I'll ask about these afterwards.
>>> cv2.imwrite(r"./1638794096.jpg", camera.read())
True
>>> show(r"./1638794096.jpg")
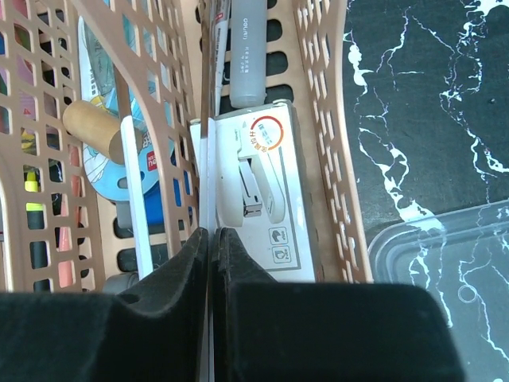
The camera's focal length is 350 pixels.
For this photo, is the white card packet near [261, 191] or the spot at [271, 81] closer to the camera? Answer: the white card packet near [261, 191]
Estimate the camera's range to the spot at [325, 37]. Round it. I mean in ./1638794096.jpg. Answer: approximately 0.15 m
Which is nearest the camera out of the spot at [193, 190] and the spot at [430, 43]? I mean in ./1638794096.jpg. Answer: the spot at [193, 190]
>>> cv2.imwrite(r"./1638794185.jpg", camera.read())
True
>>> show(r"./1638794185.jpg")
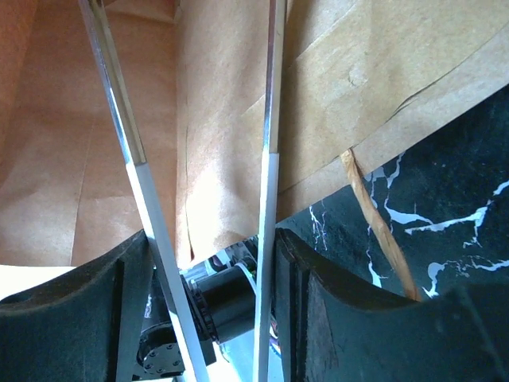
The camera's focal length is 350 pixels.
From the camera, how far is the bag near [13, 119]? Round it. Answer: approximately 0.22 m
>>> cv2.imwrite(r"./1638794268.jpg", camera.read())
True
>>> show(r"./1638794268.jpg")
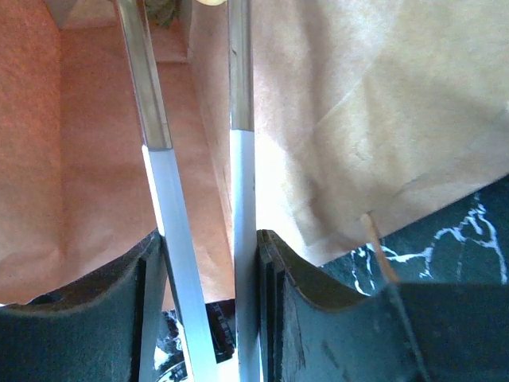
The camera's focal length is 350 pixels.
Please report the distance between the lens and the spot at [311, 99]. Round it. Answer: approximately 0.17 m
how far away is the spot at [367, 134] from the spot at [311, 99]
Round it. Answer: approximately 0.04 m
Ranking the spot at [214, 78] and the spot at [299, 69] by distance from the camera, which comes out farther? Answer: the spot at [214, 78]
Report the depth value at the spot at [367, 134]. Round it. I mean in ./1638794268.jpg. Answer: approximately 0.14 m
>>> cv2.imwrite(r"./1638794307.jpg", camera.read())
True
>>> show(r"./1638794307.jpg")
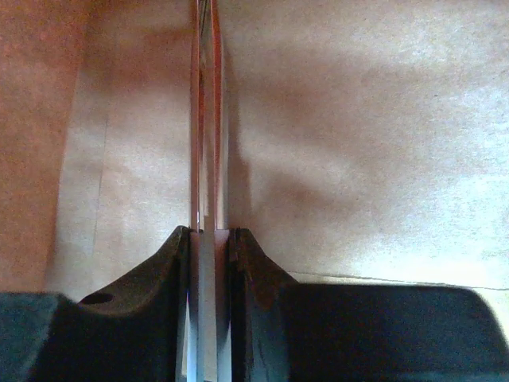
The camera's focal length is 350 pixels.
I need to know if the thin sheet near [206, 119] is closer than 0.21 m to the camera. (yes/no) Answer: yes
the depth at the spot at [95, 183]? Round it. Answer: approximately 0.18 m
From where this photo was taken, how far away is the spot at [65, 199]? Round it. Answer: approximately 0.18 m
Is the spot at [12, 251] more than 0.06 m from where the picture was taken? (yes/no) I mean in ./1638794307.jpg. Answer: yes
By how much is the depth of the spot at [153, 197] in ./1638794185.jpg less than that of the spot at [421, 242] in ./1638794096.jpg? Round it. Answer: 0.09 m
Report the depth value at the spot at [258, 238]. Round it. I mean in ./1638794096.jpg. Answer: approximately 0.18 m
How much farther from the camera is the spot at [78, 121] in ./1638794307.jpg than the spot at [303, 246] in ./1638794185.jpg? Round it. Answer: 0.06 m
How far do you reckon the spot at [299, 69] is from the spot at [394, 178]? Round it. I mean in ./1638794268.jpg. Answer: approximately 0.07 m
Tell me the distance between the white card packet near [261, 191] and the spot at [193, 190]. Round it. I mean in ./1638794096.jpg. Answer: approximately 0.04 m
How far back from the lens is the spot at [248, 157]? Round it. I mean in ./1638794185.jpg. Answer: approximately 0.16 m
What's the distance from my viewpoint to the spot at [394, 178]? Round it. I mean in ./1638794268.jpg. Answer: approximately 0.13 m
